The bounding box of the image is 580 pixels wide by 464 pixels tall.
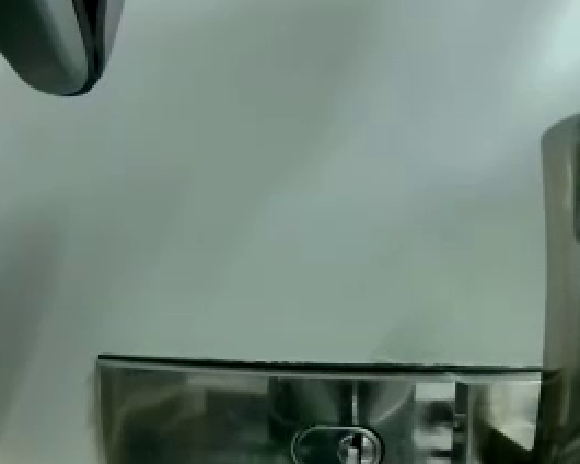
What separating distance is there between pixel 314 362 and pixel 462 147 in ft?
0.43

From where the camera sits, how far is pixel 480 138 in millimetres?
158

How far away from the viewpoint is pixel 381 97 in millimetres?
174

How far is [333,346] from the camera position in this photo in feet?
0.47

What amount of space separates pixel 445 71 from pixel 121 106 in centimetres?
19.0

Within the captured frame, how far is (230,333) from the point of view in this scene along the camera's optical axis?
0.503 ft

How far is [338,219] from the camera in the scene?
0.521 feet

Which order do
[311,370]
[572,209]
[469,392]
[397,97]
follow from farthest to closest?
1. [397,97]
2. [311,370]
3. [469,392]
4. [572,209]

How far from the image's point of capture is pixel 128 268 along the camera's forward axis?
0.573 ft

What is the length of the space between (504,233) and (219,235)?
139 millimetres

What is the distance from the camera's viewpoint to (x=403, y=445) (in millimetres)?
112

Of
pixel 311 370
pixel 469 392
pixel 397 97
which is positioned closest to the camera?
pixel 469 392

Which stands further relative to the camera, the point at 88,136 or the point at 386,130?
the point at 88,136

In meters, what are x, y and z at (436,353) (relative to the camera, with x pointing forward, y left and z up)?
(0.132, -0.065, -0.053)

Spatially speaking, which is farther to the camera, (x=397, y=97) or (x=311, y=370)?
(x=397, y=97)

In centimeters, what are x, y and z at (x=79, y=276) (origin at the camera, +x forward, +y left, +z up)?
(18.1, 12.0, -2.0)

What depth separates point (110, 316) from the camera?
0.556ft

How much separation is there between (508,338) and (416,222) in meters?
0.07

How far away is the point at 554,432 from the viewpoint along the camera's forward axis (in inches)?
2.54

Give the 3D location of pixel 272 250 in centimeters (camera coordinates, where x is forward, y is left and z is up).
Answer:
(16.1, 0.8, -0.9)

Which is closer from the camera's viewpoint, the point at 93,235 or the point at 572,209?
the point at 572,209

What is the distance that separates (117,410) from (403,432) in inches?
5.48

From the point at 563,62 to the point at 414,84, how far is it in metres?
0.10
